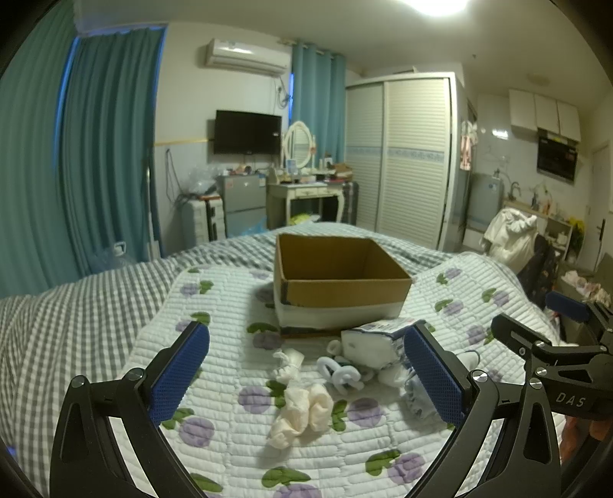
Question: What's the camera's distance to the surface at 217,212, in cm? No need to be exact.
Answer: Somewhere near 175 cm.

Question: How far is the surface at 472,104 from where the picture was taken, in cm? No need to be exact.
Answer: The surface at 472,104 sits about 209 cm away.

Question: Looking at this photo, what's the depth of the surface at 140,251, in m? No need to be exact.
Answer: Estimated at 1.78 m.

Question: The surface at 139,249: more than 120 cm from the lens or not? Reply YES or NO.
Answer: YES

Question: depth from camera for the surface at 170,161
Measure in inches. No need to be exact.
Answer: 67 in, roughly.

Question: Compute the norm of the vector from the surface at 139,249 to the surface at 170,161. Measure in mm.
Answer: Roughly 841 mm.

